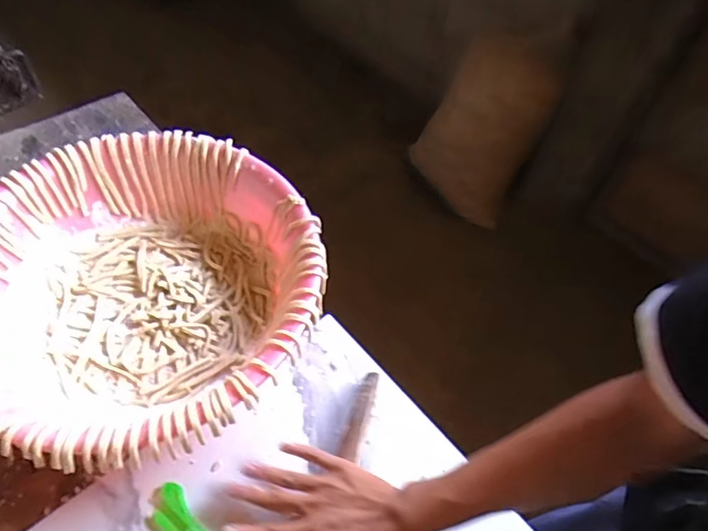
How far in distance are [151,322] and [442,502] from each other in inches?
15.93

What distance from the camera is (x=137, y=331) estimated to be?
0.629 m

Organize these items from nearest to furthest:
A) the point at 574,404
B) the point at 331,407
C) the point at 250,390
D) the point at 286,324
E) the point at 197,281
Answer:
the point at 574,404, the point at 250,390, the point at 286,324, the point at 331,407, the point at 197,281

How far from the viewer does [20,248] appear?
625mm

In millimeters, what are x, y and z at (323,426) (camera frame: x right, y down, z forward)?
(-35, 187, 587)

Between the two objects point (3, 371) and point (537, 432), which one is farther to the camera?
point (3, 371)

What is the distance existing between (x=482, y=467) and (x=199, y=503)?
0.295 m

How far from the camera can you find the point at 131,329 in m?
0.631

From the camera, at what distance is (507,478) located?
0.435 metres

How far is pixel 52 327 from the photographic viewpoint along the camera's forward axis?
622mm

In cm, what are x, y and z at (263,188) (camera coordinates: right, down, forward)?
(-12.1, -10.3, 67.4)

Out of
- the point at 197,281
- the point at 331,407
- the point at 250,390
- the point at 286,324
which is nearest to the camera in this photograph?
the point at 250,390

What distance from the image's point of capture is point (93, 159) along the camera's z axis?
0.663 metres

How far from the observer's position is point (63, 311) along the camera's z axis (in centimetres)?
64.2

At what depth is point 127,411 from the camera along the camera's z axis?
57.8cm

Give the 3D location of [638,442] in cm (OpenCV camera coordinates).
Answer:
(22.3, 13.9, 39.6)

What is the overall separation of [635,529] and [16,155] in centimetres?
97.7

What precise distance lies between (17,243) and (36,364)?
15.7cm

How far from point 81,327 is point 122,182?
0.204 meters

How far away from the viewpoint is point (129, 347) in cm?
61.8

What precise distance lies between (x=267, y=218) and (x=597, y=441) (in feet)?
1.504

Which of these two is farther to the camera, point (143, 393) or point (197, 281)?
point (197, 281)

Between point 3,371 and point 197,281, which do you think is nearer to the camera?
point 3,371
